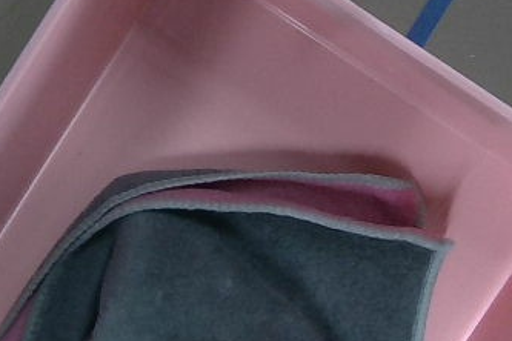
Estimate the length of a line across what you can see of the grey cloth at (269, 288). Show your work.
Physical span ≈ 21.0 cm
Opposite edges: (3, 325), (439, 265)
Apparent span = √((439 - 3)² + (325 - 265)²) = 440 px
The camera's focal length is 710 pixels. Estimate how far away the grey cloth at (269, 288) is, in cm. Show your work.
Depth = focal length · physical span / apparent span = 710 · 21.0 / 440 = 33.9 cm
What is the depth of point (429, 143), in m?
0.352
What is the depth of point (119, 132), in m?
0.342
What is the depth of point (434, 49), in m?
0.351
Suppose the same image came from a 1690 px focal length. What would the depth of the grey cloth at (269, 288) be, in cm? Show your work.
Depth = focal length · physical span / apparent span = 1690 · 21.0 / 440 = 80.7 cm
